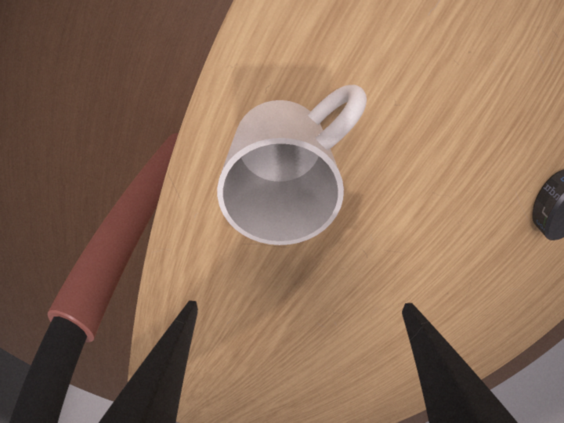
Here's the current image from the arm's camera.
[request] Tell me: the spot at (468, 255) or the mug @ (287, 175), which is nearer the camera?
[reply] mug @ (287, 175)
[request] Looking at this photo, what's the depth of the spot at (354, 105)? Give it in millimetres.
[reply] 140
[request] How far away does the can @ (551, 207) sit from the point where this was shot? Give it in millimetres.
[reply] 220
[request] Let me know the depth of the spot at (41, 123). Give it in millimetres.
[reply] 843
[request] Checking: how far is the spot at (70, 104) from my camera right now? Give it in millimetres.
[reply] 817
[request] How far back from the lens is the spot at (509, 30)? Give it in millimetres.
[reply] 152
[request] Say the depth of the spot at (201, 406). Give it in millimetres.
[reply] 601
[request] What's the depth to the spot at (499, 205)? Give it in millimetres.
[reply] 253
